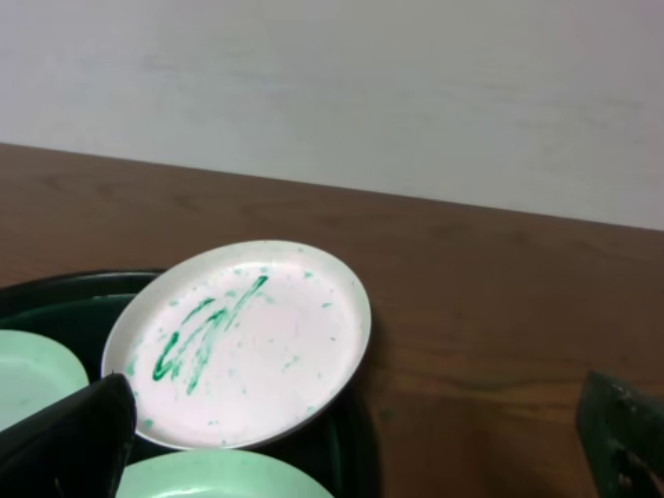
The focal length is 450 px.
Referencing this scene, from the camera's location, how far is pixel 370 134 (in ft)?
1.90

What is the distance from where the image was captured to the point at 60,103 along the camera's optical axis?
26.75 inches

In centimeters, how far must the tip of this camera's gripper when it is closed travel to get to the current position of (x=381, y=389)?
23.7

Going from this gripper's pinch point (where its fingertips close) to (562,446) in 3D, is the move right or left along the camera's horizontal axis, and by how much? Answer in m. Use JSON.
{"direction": "right", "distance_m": 0.145}

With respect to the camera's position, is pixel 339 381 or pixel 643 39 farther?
pixel 643 39

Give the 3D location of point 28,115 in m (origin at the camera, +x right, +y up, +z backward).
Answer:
(-0.471, 0.208, -0.707)

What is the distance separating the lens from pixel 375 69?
53.9 cm

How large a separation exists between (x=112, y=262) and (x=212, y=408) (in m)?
0.23

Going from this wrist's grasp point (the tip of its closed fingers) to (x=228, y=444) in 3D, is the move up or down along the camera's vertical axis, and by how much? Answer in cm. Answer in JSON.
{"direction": "down", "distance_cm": 8.0}

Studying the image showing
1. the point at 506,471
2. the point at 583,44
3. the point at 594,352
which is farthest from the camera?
the point at 583,44

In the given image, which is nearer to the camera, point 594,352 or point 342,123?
point 594,352

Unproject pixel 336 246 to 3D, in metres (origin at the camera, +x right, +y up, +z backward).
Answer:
(0.006, 0.002, -0.490)

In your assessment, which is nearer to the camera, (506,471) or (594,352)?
(506,471)

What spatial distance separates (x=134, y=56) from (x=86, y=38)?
7.4 centimetres

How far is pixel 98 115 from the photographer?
671mm

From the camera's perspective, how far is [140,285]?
39.4cm

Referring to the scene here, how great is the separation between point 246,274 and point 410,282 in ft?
0.52

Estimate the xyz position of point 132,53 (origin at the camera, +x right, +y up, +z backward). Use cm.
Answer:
(-27.0, 26.5, -61.1)

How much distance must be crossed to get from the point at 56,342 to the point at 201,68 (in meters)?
0.40

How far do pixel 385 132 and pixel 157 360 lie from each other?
1.275 ft

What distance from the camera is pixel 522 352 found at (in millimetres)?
356

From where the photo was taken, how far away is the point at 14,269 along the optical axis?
0.43m

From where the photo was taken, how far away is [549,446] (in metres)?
0.28

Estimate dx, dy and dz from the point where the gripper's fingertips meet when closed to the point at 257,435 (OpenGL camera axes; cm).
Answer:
(-4.7, -7.6, -17.4)

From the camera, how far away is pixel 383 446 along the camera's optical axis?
280 millimetres

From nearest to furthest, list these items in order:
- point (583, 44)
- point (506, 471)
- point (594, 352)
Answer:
1. point (506, 471)
2. point (594, 352)
3. point (583, 44)

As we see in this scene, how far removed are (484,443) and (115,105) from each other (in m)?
0.65
